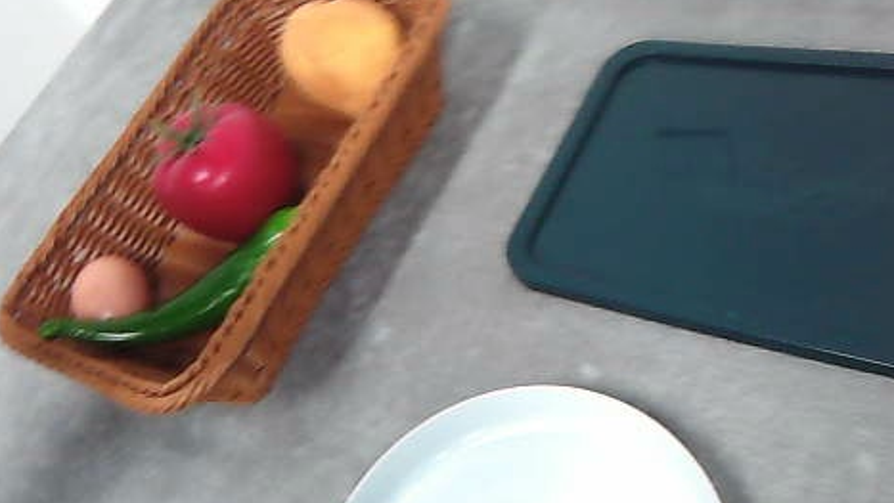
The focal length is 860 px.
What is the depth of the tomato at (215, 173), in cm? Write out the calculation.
Physical size ≈ 7.9 cm
Edges: (169, 212), (276, 124)
Size in pixels = √((276 − 169)² + (212 − 124)²) = 139 px
Depth = focal length × physical size / size in pixels = 860 × 7.9 / 139 = 48.9 cm
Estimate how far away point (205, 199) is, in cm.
48.0
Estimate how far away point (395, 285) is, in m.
0.474
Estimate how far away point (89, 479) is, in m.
0.496
